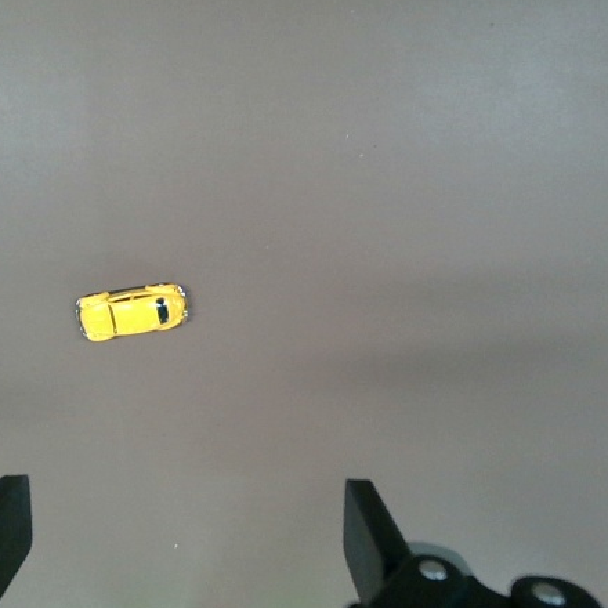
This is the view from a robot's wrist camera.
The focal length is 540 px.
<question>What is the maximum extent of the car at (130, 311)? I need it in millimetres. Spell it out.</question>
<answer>one hundred thirteen millimetres</answer>
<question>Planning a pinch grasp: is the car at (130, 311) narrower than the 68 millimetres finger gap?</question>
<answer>yes</answer>
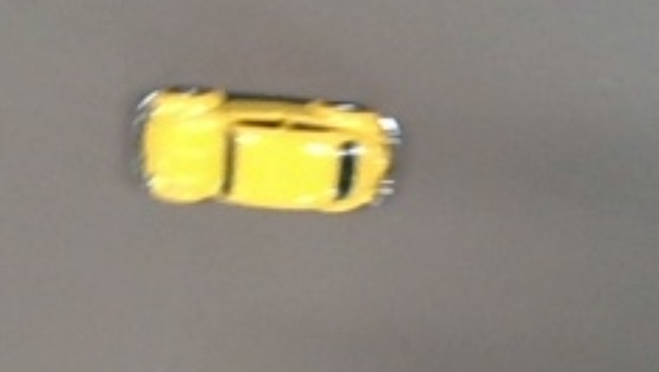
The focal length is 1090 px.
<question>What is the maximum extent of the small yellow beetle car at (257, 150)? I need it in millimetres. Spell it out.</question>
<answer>one hundred ten millimetres</answer>
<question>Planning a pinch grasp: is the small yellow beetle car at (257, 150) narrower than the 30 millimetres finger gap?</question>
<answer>no</answer>
